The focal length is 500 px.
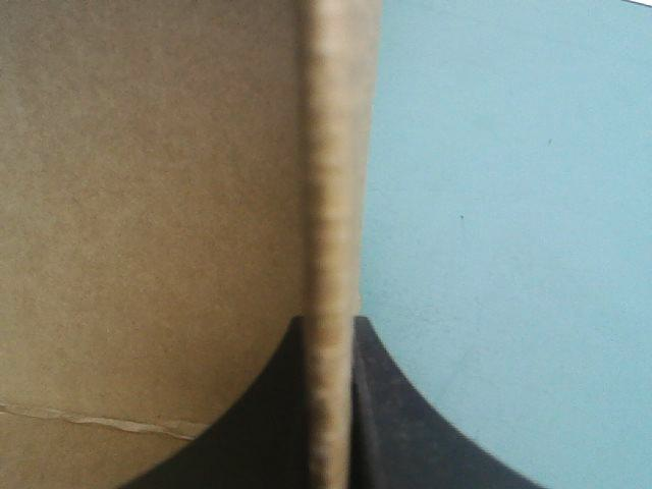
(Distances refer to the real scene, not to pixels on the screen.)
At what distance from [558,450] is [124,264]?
0.903ft

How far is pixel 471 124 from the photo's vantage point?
1.207 feet

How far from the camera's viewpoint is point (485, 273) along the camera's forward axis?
338 mm

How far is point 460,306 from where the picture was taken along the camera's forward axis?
1.092 ft

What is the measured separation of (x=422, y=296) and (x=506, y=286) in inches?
2.21

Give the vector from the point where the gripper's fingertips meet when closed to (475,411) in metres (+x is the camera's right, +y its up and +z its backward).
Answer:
(0.092, -0.086, -0.192)

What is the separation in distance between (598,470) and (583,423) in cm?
2.7

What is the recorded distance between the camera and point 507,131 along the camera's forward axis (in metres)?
0.36

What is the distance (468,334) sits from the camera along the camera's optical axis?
0.33m

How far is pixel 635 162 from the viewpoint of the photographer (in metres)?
0.35

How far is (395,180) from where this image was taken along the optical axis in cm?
35.9

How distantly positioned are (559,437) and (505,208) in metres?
0.15

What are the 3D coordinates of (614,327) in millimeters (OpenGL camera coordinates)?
(186, -68, -325)

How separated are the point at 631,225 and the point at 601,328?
74 millimetres

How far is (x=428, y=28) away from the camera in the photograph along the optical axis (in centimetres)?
39.3

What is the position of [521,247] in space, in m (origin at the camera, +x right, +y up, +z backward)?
(0.133, -0.018, -0.342)

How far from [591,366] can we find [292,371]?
0.964 ft

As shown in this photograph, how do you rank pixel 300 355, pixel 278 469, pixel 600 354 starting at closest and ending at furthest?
pixel 278 469, pixel 300 355, pixel 600 354

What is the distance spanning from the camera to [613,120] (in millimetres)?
364

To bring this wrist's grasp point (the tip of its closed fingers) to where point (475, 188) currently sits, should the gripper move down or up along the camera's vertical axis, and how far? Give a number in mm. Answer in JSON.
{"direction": "up", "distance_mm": 55}

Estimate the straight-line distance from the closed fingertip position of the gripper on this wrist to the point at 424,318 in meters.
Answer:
0.22

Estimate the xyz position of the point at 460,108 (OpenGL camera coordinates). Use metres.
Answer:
(0.100, 0.083, -0.372)

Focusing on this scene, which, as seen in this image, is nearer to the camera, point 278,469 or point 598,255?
point 278,469

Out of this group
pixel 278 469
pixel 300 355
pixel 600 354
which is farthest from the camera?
pixel 600 354

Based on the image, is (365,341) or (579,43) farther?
(579,43)

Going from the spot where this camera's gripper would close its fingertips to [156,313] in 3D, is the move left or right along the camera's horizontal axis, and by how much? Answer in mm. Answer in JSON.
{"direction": "left", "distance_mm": 64}

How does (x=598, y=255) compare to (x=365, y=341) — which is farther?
(x=598, y=255)
